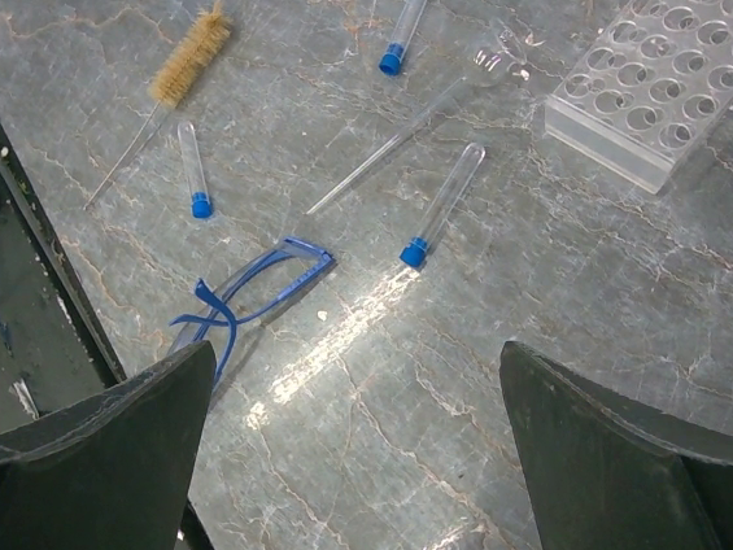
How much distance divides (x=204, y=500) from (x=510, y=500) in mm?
198

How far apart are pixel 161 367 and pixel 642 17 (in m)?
0.31

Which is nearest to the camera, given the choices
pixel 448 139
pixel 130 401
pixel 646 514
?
pixel 646 514

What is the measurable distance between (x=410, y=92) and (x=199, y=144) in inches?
6.79

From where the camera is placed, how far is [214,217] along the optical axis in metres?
0.38

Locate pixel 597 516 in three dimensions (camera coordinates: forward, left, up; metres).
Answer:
(0.089, -0.041, -0.043)

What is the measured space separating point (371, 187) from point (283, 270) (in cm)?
8.3

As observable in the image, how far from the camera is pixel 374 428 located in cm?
30.7

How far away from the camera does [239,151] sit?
1.275ft

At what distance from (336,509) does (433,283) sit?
0.15 m

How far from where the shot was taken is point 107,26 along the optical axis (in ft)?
1.55

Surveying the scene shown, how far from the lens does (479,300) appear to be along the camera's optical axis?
30.5 cm

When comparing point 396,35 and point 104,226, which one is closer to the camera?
point 396,35

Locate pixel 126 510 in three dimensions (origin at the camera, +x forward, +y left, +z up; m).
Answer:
(0.093, 0.045, -0.044)

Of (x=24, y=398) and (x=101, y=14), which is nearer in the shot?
(x=24, y=398)

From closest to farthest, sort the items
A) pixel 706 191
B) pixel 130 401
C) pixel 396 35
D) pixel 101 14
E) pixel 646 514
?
pixel 646 514
pixel 130 401
pixel 706 191
pixel 396 35
pixel 101 14

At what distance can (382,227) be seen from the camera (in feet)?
1.10

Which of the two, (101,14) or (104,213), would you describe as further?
(101,14)

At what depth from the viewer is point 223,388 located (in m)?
0.35

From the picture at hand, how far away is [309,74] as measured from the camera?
0.38m

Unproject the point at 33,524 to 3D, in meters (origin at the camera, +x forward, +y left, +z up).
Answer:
(0.067, 0.045, -0.034)

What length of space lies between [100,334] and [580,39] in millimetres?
403

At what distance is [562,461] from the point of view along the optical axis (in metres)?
0.10
